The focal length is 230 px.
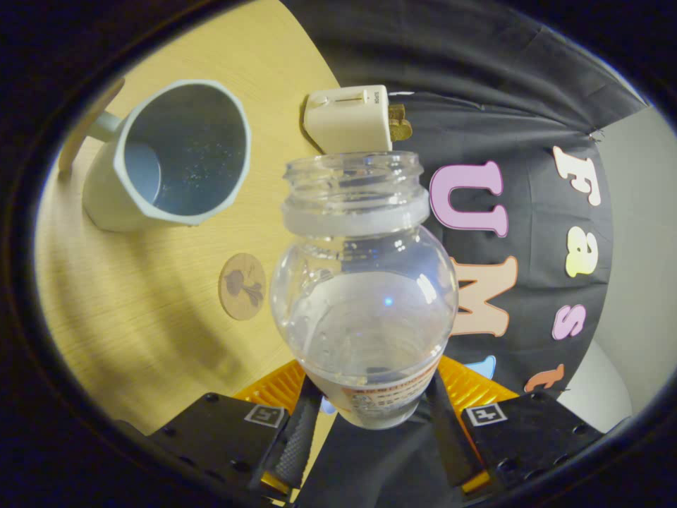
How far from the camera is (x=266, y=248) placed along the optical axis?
296mm

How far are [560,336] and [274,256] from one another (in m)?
1.20

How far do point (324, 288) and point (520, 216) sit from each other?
947mm

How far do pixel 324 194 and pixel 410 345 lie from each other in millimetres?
58

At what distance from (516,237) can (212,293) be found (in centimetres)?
93.9

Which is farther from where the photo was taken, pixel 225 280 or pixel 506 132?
pixel 506 132

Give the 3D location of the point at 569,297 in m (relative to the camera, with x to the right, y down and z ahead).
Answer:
(0.987, 0.210, 0.607)

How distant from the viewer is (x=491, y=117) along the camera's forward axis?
2.261 feet

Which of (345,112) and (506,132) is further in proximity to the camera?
(506,132)

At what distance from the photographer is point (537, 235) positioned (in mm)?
660

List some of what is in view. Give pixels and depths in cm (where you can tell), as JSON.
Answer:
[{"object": "pale blue-grey cup", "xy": [169, 155]}, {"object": "wooden table", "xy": [134, 317]}, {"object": "small round brown coaster", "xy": [242, 286], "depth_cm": 24.0}]

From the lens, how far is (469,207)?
2.443ft

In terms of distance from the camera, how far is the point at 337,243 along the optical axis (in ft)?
0.22

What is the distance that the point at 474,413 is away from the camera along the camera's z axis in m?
0.05

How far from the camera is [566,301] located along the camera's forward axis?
611 mm

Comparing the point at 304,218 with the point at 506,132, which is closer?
the point at 304,218

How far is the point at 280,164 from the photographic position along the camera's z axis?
327mm

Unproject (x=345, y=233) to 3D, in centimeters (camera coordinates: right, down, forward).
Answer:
(0.2, -0.6, 6.1)
